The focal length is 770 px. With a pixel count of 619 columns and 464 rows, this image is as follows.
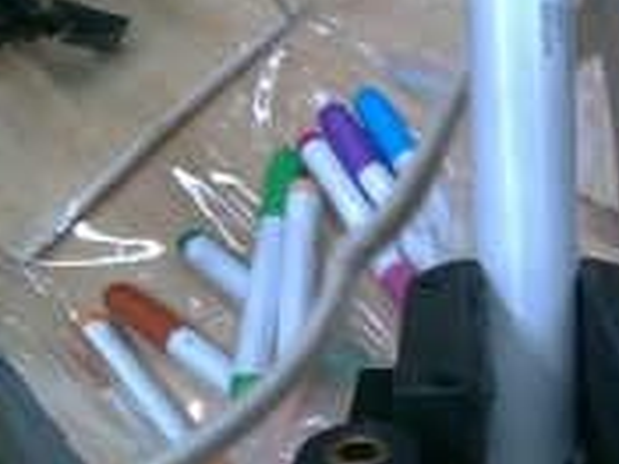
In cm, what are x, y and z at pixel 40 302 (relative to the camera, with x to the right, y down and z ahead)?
(-12.6, 3.5, 40.2)

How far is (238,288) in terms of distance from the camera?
358 millimetres

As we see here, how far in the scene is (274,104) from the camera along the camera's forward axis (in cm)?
41.5

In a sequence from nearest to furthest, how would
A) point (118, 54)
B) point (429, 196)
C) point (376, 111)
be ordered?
point (429, 196) < point (376, 111) < point (118, 54)

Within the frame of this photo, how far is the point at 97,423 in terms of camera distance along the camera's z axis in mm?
363

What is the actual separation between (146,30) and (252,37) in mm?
66

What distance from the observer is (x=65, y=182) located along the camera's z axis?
1.418ft

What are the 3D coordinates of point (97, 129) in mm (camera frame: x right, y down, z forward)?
(-109, -54, 443)

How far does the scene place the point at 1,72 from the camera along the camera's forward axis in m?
0.482

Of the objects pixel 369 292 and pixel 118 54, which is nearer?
pixel 369 292

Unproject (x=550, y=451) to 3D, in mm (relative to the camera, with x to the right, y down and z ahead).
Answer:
(30, 27, 90)

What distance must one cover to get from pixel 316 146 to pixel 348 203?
0.122ft

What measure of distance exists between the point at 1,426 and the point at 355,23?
10.59 inches

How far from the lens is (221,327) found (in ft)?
1.197

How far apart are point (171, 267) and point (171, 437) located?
3.49 inches

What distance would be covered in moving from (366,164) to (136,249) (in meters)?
0.122

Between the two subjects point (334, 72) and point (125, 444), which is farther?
point (334, 72)

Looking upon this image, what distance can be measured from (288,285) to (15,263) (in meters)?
0.157

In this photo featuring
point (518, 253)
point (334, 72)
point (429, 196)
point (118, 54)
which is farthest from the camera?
point (118, 54)

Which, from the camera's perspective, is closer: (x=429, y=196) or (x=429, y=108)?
(x=429, y=196)

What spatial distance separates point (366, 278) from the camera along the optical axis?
13.85 inches

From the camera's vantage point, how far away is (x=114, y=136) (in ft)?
1.434

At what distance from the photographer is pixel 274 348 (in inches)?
13.34
